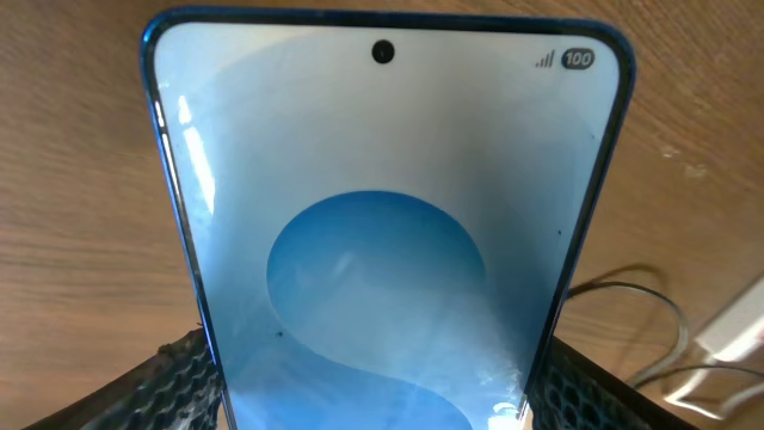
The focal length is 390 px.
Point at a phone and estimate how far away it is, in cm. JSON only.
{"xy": [386, 141], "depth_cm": 6.4}
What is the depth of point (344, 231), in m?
0.07
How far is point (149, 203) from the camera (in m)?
0.16
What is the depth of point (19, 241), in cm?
15.6
